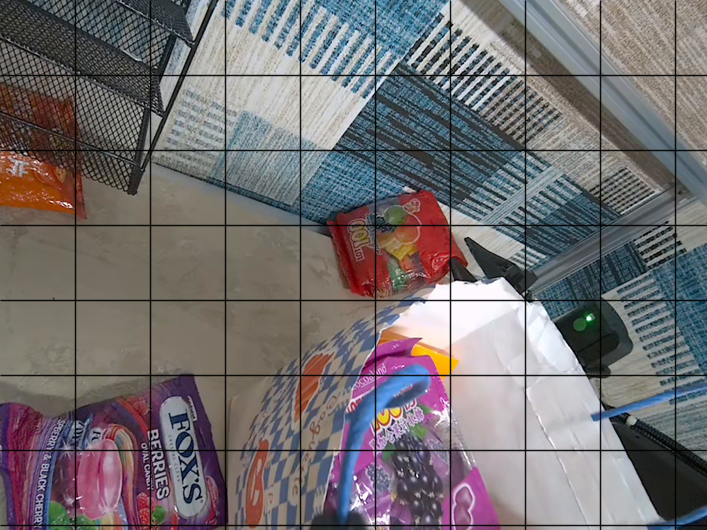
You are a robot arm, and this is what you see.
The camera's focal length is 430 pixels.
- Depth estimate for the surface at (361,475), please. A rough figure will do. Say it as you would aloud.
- Twenty-eight centimetres
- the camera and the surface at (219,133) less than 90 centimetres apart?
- Yes
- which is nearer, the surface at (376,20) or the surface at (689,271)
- The surface at (376,20)
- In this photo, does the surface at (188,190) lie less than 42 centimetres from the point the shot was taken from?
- No
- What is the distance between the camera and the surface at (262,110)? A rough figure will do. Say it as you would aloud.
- Fifty-four centimetres
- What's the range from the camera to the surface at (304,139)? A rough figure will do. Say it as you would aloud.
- Fifty-eight centimetres
